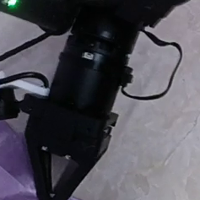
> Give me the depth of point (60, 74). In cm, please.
23.1 cm.
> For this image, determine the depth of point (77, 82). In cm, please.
22.5 cm.
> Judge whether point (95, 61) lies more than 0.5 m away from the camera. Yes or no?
No.
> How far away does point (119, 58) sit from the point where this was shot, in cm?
23.2 cm.
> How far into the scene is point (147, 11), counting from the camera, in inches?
7.6 in.
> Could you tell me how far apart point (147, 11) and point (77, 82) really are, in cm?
7.3 cm.
